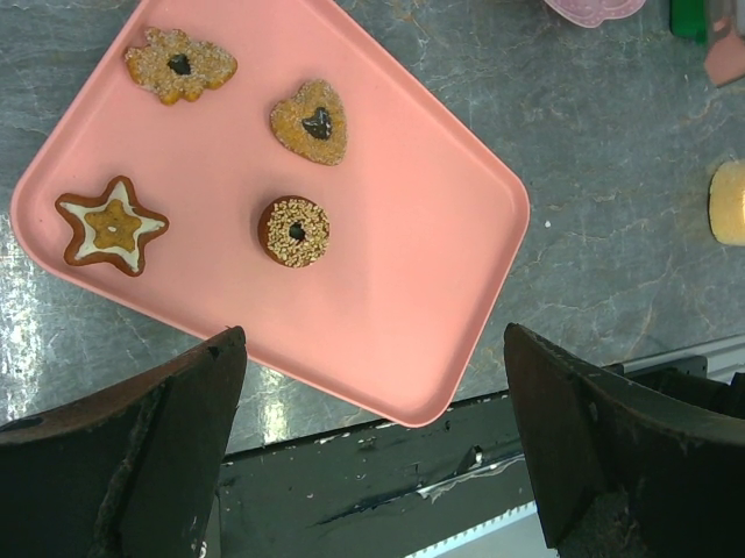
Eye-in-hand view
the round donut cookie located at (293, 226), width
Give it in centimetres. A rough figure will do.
4 cm

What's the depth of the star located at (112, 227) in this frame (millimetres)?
229 mm

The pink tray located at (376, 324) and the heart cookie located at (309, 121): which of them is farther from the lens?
The pink tray

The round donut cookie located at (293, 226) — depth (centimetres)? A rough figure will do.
28 cm

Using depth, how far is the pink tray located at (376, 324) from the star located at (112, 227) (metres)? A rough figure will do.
0.18 m

